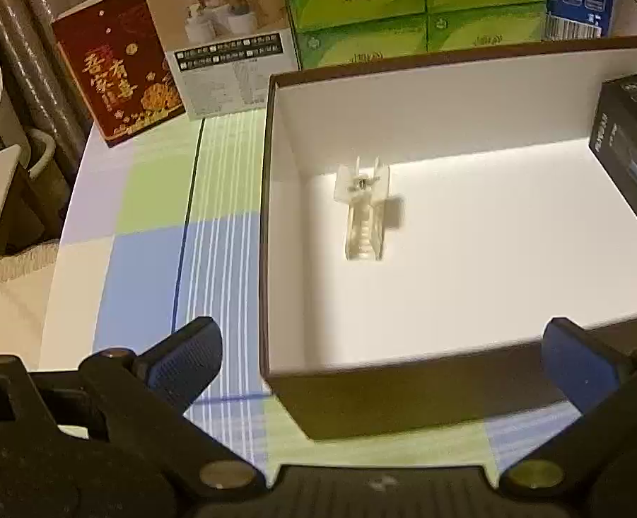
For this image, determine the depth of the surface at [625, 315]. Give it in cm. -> 34.7
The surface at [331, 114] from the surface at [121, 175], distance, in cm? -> 24.6
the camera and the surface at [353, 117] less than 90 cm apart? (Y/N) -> Y
